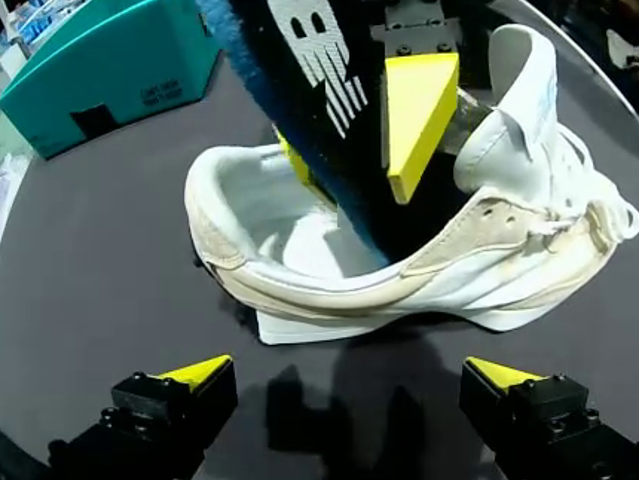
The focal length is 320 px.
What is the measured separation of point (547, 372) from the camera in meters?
0.16

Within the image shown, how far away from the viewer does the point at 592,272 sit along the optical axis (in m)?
0.14

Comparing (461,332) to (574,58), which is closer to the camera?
(461,332)

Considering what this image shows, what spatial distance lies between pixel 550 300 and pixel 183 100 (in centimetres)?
39.5

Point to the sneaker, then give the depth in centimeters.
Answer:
[418, 287], 11.8 centimeters

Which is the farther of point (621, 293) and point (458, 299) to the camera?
point (621, 293)

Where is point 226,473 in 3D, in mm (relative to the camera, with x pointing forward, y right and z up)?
(160, -68, -152)

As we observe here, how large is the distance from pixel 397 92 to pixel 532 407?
9.0 centimetres

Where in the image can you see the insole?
(300, 43)

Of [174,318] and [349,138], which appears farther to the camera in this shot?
[174,318]

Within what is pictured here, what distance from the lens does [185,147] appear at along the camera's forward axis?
28.7 cm

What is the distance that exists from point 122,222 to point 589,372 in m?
0.42

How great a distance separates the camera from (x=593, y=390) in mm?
145

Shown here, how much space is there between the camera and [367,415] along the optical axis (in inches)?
6.68

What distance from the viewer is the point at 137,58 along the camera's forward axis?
250 millimetres

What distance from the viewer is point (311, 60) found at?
71 millimetres

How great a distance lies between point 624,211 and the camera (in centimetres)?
12.3

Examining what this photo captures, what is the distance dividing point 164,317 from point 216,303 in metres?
0.05

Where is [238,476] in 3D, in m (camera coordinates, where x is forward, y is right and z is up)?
(0.158, -0.059, -0.153)
